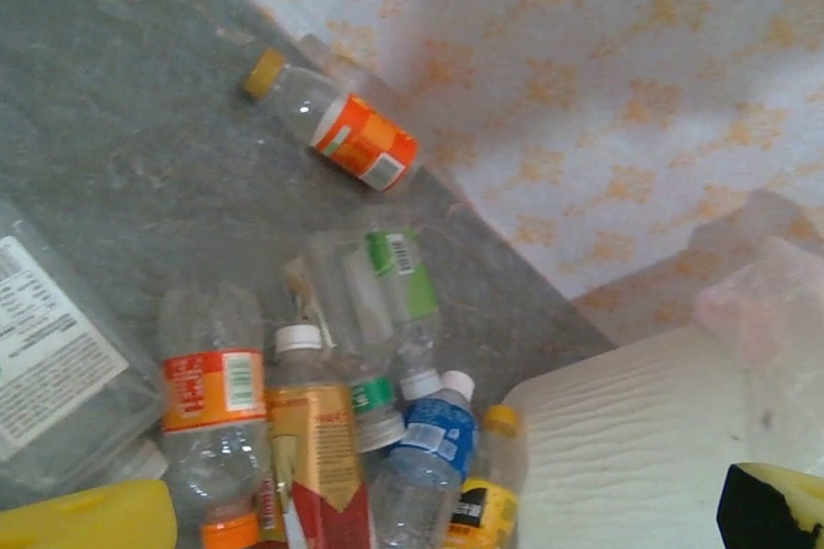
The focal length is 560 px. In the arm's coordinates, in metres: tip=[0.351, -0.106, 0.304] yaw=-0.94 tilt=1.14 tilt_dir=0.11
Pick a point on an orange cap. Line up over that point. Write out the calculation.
Orange cap: pixel (232, 535)
Spot straight below the gripper: (23, 541)
Gap right in the picture ≈ 0.090 m
Gap up in the picture ≈ 0.004 m
Picture right, in the arm's axes = (cos(yaw), sin(yaw)) = (cos(-0.94), sin(-0.94)) = (0.590, -0.808)
Picture up, in the arm's axes = (-sin(yaw), cos(yaw)) = (0.808, 0.590)
Move = gap right * picture right + gap up * picture up = 0.090 * (0.590, -0.808) + 0.004 * (0.808, 0.590) = (0.056, -0.070) m
Target = tip + move = (0.351, -0.106) + (0.056, -0.070) = (0.407, -0.176) m
Length of the move = sqrt(0.056^2 + (-0.070)^2) = 0.090 m
Lined up to begin with (within 0.02 m)? 0.090 >= 0.02, so no
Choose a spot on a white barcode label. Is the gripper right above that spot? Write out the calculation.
White barcode label: pixel (238, 364)
Spot straight below the gripper: (23, 541)
Gap right in the picture ≈ 0.068 m
Gap up in the picture ≈ 0.094 m
Picture right, in the arm's axes = (cos(yaw), sin(yaw)) = (cos(-0.94), sin(-0.94)) = (0.590, -0.808)
Picture up, in the arm's axes = (-sin(yaw), cos(yaw)) = (0.808, 0.590)
Move = gap right * picture right + gap up * picture up = 0.068 * (0.590, -0.808) + 0.094 * (0.808, 0.590) = (0.116, 0.001) m
Target = tip + move = (0.351, -0.106) + (0.116, 0.001) = (0.467, -0.105) m
Length of the move = sqrt(0.116^2 + 0.001^2) = 0.116 m
Lined up (within 0.02 m)? 0.116 >= 0.02, so no
